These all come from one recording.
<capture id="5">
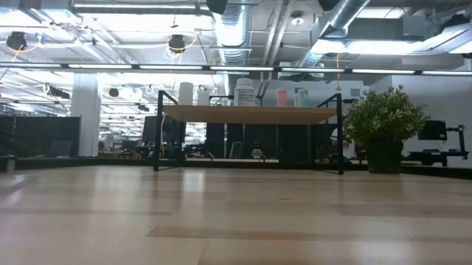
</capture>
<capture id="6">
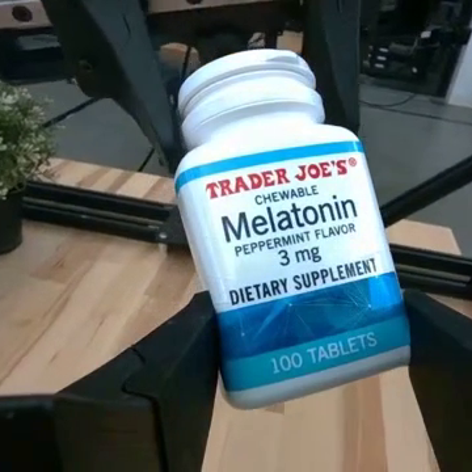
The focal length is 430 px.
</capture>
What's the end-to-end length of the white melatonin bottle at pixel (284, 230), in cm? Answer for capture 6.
8 centimeters
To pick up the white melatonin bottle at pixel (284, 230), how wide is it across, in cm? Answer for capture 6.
5 centimeters
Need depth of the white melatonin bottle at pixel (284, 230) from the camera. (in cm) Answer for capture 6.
10 centimeters
